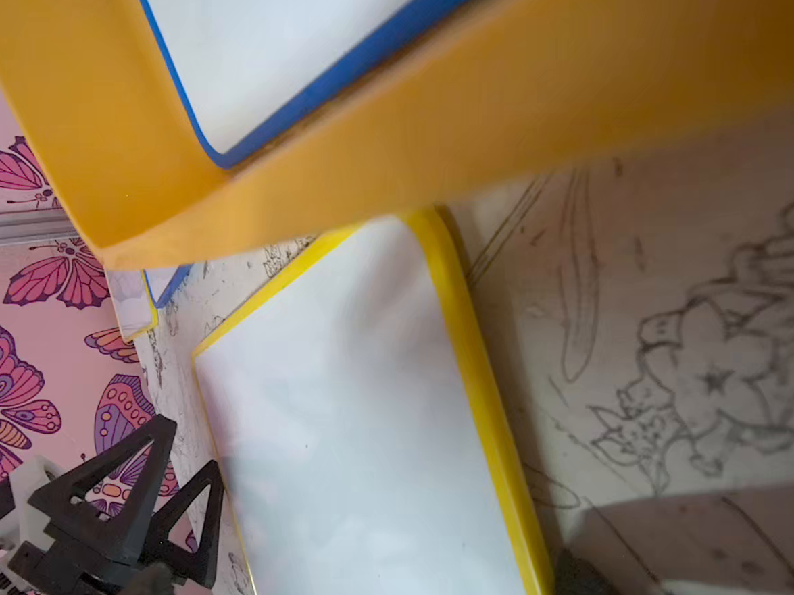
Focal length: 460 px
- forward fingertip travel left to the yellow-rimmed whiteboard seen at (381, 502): 4.9 centimeters
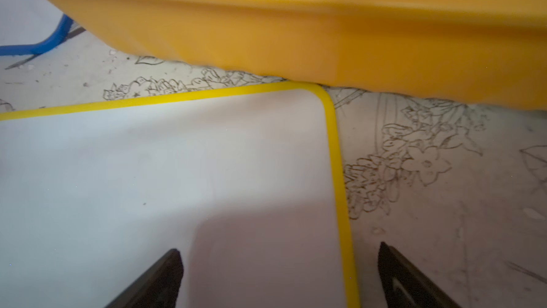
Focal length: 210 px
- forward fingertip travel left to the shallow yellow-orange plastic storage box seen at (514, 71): 2.3 centimeters
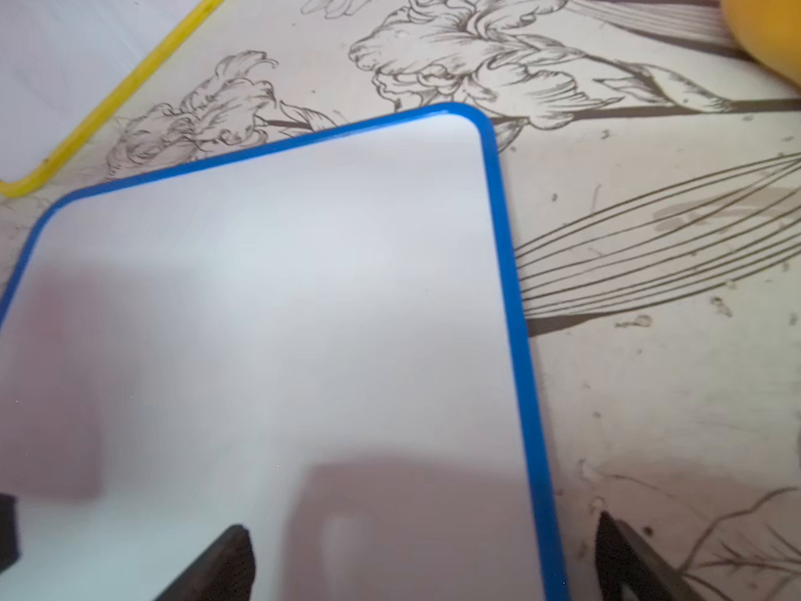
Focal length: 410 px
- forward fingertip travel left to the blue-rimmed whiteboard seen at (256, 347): 6.1 centimeters
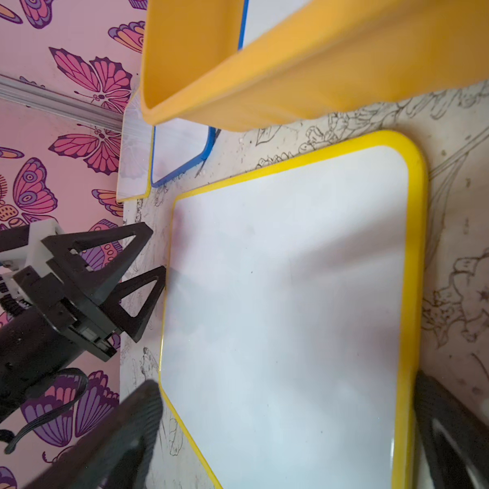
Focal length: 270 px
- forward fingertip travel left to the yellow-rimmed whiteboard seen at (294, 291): 6.5 centimeters
